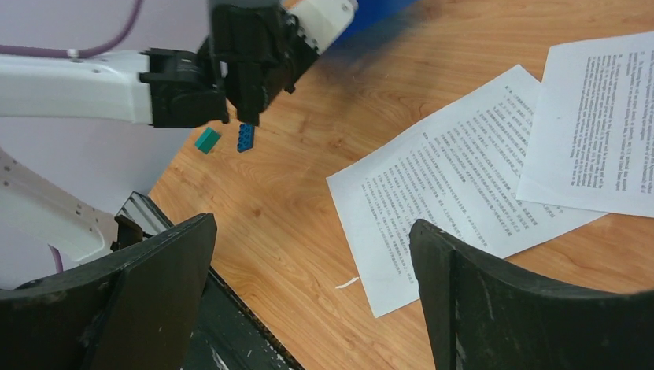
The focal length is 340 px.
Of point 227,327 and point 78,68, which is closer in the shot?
point 78,68

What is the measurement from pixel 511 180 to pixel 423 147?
0.372 feet

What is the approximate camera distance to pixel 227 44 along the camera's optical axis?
308 mm

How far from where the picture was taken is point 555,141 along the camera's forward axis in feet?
1.188

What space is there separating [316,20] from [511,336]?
0.389m

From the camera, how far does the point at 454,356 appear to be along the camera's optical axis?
9.7cm

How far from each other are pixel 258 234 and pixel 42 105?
313 mm

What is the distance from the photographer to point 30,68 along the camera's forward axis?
28.2 centimetres

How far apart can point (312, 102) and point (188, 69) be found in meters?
0.294

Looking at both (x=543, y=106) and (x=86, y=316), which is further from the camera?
(x=543, y=106)

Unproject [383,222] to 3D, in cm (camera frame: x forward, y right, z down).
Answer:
(42.6, 7.1, 4.7)

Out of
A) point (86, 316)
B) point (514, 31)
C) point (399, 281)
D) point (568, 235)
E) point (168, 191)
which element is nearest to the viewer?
point (86, 316)

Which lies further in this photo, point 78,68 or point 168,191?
point 168,191

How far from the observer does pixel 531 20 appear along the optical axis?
0.442 metres

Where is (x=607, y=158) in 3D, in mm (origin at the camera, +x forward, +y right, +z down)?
(330, 275, -26)

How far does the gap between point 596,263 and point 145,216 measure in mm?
760

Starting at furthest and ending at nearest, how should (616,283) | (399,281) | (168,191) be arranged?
(168,191)
(399,281)
(616,283)

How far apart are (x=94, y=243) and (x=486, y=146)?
20.27 inches

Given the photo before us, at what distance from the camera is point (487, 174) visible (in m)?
0.385

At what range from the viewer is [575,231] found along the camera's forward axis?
0.320 meters

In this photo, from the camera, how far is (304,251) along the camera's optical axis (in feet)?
1.543

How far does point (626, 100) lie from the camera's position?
0.342 meters

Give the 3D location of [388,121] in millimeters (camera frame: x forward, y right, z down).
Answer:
(494, 90, -93)
